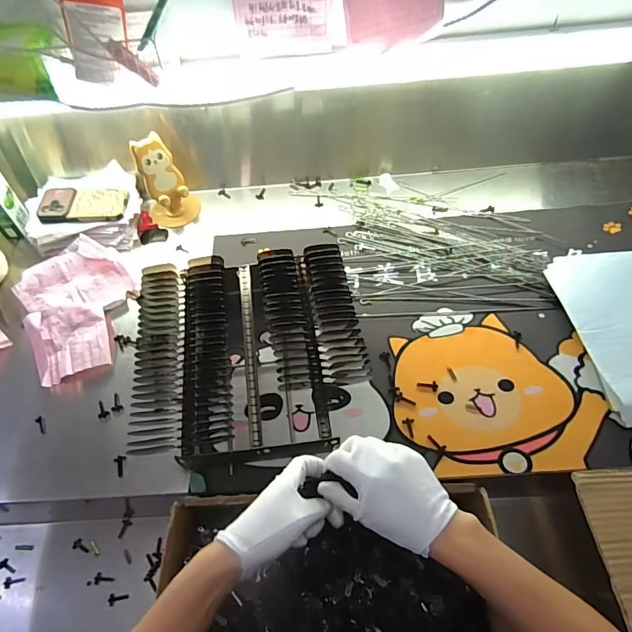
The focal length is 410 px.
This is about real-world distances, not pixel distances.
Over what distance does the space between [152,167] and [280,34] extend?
30.0 centimetres

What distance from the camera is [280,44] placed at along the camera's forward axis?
70.5 cm

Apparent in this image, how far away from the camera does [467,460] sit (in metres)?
0.529

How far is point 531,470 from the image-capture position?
20.37 inches

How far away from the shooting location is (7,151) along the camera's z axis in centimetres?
84.6

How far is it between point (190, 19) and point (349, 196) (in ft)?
1.197

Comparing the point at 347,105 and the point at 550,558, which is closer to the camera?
the point at 550,558

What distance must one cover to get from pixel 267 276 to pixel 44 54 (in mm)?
440

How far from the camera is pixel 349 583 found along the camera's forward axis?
465mm

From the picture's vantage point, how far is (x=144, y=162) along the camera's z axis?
2.498 feet

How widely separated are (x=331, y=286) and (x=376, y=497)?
12.32 inches

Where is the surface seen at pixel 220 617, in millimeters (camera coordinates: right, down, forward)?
(-116, 371, 454)

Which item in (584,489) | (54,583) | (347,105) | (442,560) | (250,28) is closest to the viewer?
(442,560)

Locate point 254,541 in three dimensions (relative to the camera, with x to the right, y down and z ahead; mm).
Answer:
(-52, 193, 325)

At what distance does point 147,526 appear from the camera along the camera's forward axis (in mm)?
618

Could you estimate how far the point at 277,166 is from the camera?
3.620ft

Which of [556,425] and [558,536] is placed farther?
[558,536]

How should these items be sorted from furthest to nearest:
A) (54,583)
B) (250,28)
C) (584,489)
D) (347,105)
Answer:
(347,105) > (250,28) > (54,583) > (584,489)

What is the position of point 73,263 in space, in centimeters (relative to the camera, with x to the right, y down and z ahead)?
(-42.3, -8.4, 72.7)

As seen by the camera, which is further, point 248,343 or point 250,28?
point 250,28

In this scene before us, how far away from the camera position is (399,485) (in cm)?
35.2

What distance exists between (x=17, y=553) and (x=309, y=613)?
484 mm

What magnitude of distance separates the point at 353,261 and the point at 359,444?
1.360 feet
